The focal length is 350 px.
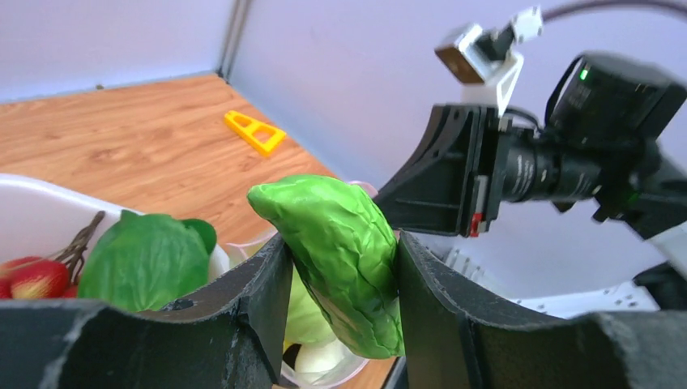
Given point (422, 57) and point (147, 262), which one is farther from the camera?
point (422, 57)

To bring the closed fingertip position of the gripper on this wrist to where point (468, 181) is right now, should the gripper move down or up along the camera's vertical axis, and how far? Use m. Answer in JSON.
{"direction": "up", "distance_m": 0.029}

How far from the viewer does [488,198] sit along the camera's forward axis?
260mm

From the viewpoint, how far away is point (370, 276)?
4.96 inches

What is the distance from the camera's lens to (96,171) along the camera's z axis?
1.728 feet

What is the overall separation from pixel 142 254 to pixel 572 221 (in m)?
0.722

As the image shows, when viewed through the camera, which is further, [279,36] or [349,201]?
[279,36]

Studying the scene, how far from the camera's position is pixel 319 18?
29.28 inches

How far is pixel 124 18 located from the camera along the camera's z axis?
61.9 cm

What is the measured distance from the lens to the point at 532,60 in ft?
1.952

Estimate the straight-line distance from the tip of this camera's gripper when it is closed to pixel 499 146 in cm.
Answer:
15.6

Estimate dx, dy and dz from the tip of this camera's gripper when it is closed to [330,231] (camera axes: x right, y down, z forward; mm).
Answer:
(-5, -6, -32)

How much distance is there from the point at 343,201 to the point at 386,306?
45mm

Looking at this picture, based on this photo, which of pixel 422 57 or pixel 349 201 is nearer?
pixel 349 201

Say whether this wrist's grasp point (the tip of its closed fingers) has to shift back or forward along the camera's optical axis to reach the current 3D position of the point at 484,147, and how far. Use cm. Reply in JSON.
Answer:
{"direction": "forward", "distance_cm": 11.4}

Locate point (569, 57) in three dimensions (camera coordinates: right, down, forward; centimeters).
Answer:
(35.9, -23.0, 56.8)

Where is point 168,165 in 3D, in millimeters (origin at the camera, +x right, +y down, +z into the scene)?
(-311, -55, 597)

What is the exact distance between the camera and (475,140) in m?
0.255

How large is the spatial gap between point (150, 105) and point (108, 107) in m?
0.072

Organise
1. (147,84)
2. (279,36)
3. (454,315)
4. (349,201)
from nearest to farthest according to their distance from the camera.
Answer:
(454,315)
(349,201)
(147,84)
(279,36)

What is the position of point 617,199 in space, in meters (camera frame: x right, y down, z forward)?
(0.221, 0.002, 0.286)

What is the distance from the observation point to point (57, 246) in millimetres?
342

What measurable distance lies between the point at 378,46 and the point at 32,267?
25.36 inches

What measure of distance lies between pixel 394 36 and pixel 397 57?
0.039 m

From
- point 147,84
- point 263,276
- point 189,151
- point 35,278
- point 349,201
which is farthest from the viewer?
point 147,84

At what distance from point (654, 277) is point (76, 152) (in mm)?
831

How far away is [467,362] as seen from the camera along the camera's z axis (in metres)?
0.062
